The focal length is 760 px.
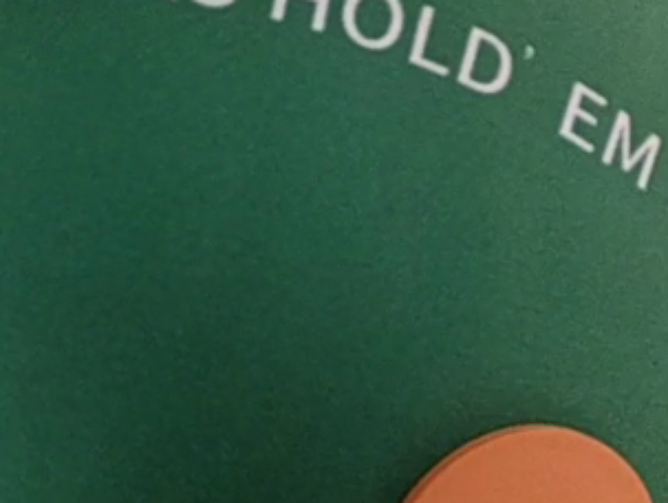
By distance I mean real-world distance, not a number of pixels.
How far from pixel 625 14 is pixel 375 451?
0.086 m

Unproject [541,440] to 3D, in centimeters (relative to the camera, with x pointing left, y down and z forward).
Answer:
(-3.1, 2.7, 10.6)

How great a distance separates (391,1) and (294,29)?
0.054 ft

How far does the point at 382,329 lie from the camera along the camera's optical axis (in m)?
0.104

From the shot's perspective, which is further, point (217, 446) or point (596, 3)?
point (596, 3)

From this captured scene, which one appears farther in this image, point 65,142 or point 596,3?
point 596,3

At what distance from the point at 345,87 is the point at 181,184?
0.028 meters

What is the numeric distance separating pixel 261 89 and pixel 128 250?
0.029m

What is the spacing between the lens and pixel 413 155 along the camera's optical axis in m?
0.109

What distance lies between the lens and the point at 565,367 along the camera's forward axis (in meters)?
0.111

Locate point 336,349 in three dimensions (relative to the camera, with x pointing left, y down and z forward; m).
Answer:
(0.000, 0.013, 0.102)

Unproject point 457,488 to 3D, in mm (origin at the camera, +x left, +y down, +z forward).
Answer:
(-18, 32, 101)

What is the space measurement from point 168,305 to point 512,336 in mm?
50

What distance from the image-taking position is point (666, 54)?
12.6cm

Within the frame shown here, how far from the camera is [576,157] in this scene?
0.384ft

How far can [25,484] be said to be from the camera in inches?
3.51

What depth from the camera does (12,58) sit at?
9.7 cm

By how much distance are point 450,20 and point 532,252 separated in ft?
0.123

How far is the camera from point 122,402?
3.70 inches

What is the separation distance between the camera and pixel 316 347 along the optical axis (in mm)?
102
